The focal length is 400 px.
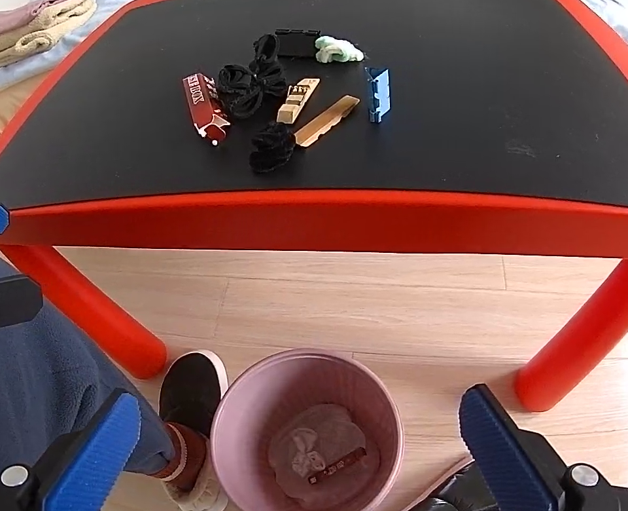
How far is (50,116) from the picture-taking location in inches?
13.88

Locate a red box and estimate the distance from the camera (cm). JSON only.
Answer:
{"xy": [203, 107], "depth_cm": 26.6}

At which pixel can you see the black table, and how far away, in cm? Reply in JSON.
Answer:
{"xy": [527, 171], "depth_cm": 21.1}

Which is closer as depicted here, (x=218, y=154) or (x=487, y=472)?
(x=487, y=472)

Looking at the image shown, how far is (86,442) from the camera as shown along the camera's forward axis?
0.248ft

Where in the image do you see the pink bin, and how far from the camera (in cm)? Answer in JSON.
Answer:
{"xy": [307, 438], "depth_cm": 55.8}

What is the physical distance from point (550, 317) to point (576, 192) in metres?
0.532

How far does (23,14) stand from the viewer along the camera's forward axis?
0.616 m

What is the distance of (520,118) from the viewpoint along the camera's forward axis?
0.239 meters

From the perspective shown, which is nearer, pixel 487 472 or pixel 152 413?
pixel 487 472

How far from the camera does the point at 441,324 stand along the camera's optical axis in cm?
65.9

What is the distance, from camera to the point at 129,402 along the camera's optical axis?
3.86 inches

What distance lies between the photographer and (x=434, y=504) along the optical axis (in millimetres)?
437

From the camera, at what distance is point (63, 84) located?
0.399m

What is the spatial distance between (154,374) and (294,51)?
594mm

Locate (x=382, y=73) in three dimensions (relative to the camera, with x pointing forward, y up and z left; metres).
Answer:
(0.232, 0.114, -0.043)

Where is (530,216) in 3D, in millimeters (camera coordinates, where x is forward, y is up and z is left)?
(203, 23, -121)

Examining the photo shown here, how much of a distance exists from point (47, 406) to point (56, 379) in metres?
0.023

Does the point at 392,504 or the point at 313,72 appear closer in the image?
the point at 313,72

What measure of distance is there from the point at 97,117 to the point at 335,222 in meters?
0.258
